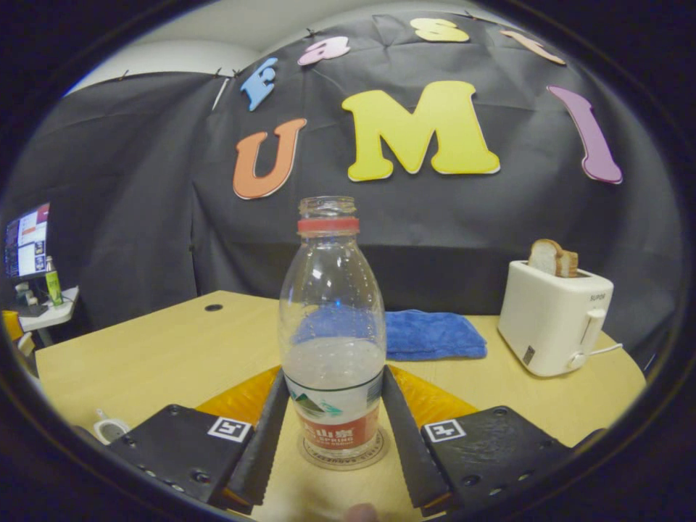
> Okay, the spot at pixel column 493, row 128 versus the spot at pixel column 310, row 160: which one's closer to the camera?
The spot at pixel column 493, row 128
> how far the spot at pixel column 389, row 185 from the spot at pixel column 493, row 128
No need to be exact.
Around 31 centimetres
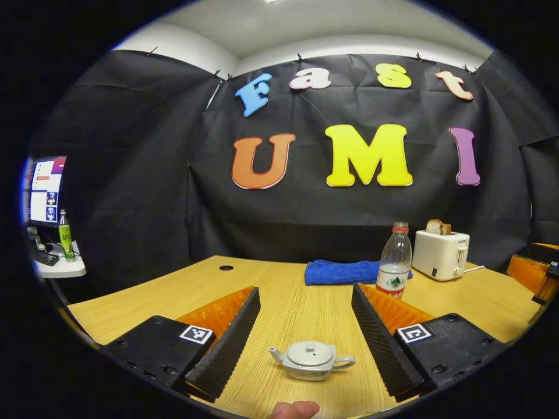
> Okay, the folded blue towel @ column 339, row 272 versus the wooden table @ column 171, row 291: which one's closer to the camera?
The wooden table
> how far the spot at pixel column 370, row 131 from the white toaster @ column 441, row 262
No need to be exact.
Around 61 centimetres
